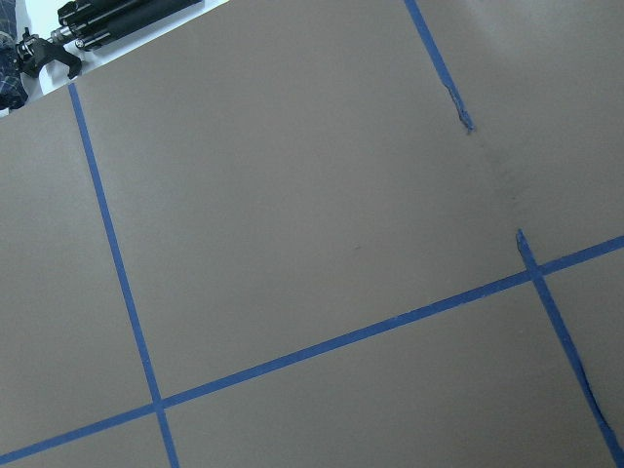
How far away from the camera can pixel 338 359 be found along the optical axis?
1.461 feet

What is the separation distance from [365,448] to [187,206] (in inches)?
12.18

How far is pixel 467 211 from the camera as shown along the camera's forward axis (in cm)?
43.4

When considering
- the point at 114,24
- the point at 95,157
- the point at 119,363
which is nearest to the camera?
the point at 119,363

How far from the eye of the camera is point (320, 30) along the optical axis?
49.0cm

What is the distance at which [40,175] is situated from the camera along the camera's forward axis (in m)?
0.55

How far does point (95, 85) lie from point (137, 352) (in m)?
0.32

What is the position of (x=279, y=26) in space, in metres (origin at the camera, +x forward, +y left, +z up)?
(0.501, 0.037, 0.232)

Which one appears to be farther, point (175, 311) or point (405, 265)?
point (175, 311)

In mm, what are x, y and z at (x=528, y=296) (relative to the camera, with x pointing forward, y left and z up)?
(413, -197, -55)

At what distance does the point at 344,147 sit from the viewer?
1.538 ft

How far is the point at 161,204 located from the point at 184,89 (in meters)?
0.14

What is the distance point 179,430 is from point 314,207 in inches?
10.73

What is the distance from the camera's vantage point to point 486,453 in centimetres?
40.7

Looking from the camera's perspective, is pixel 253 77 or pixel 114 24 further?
pixel 114 24

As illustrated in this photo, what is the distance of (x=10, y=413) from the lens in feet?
1.72

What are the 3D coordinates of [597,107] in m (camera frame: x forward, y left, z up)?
(0.418, -0.264, 0.119)

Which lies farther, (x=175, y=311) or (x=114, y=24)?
(x=114, y=24)

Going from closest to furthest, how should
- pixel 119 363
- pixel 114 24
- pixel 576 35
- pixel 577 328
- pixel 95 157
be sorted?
pixel 577 328
pixel 576 35
pixel 119 363
pixel 95 157
pixel 114 24

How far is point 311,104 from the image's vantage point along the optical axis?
482 mm

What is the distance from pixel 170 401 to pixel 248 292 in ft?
0.47

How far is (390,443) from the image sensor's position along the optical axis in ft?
1.40

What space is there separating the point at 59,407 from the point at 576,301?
1.795ft
